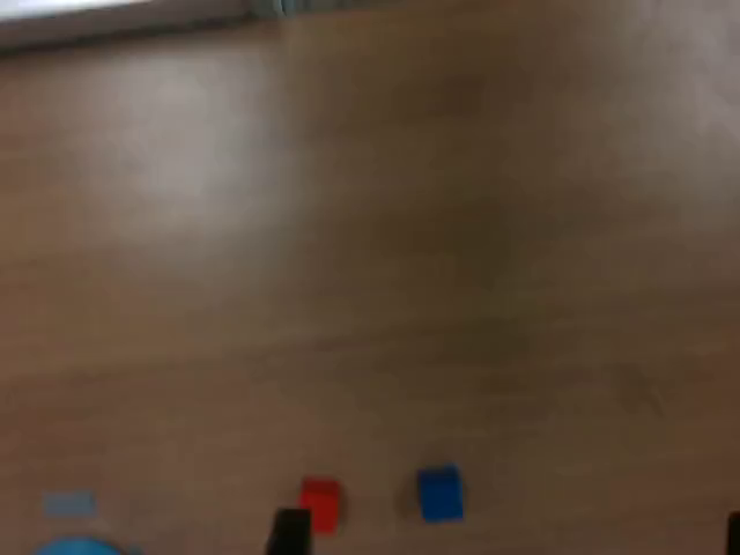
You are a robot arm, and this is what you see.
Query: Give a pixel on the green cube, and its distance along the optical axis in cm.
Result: There isn't a green cube in this view.
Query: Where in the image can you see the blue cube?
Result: (439, 493)
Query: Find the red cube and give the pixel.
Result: (320, 504)
